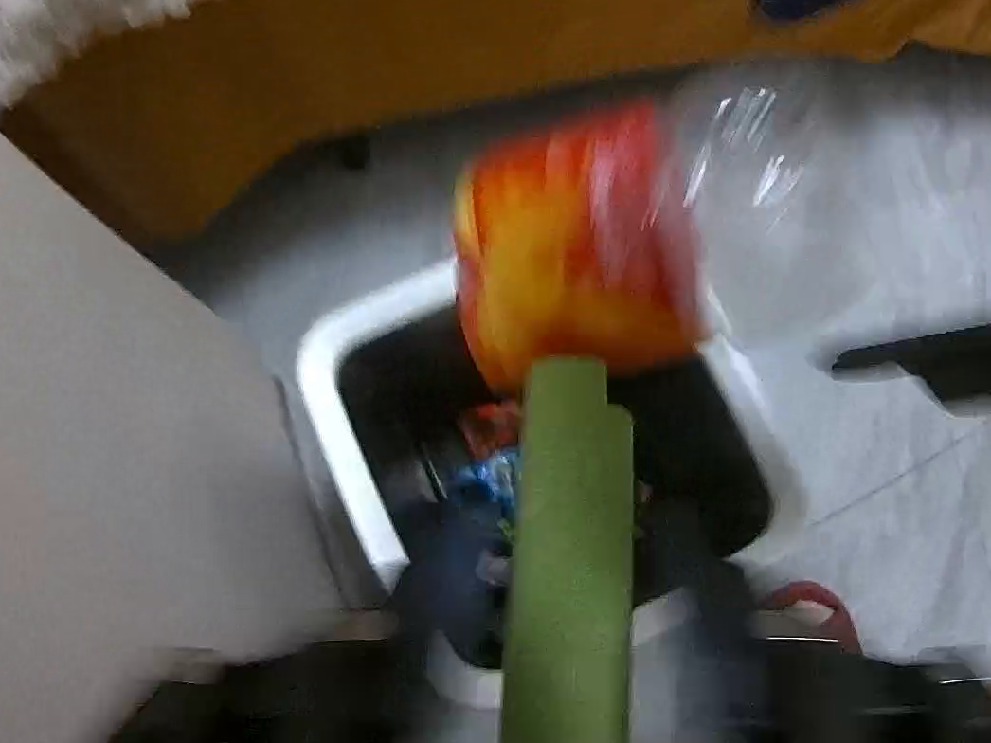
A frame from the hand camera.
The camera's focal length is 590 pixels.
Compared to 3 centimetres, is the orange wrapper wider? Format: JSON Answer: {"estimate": true}
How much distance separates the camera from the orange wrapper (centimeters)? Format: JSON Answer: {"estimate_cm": 13.8}
